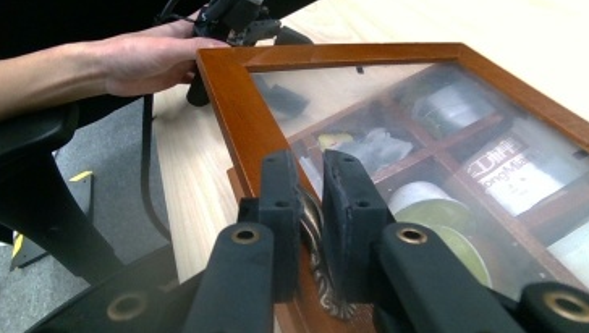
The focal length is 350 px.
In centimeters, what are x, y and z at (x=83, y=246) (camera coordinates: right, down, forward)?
(-28.5, 10.8, 45.8)

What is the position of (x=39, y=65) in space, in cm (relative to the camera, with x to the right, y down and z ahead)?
(-24.5, -9.7, 32.0)

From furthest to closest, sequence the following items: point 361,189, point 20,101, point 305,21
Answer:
point 305,21 > point 20,101 > point 361,189

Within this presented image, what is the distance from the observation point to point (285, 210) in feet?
0.269

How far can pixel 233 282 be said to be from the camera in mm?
61

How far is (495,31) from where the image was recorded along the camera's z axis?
344 mm

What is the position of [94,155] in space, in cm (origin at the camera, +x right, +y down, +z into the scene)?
(-97.9, -5.1, 166.1)

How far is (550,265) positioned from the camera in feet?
0.556

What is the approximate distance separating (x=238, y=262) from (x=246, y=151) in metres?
0.099

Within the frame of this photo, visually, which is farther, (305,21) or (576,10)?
(305,21)

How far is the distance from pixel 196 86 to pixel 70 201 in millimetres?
222

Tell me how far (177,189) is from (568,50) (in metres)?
0.370

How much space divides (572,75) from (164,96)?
0.424m

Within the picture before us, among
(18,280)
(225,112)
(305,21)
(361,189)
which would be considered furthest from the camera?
(18,280)

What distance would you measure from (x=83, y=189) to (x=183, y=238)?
4.918ft

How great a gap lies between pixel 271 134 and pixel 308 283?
93 mm

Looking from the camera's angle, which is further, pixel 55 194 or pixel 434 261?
pixel 55 194

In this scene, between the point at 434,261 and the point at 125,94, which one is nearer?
the point at 434,261

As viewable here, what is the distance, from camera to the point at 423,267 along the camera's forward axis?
0.217 ft

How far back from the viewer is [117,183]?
58.78 inches

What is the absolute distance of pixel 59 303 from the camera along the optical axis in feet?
3.957

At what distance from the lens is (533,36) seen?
327 millimetres

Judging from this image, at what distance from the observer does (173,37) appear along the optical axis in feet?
1.010
